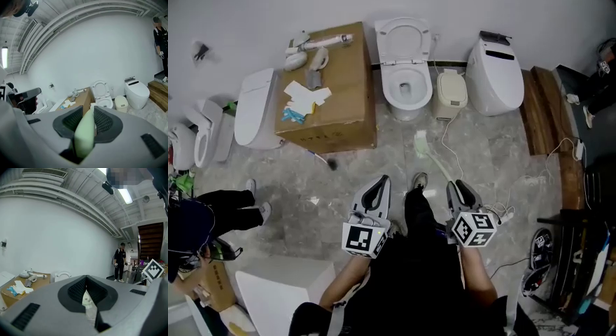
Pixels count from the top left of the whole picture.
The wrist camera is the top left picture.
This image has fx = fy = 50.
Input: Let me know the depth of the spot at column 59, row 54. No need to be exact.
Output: 1306 mm
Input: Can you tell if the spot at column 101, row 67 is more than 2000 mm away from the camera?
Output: no
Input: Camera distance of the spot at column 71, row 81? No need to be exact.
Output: 1449 mm
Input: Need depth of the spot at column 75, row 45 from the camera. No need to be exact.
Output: 1121 mm
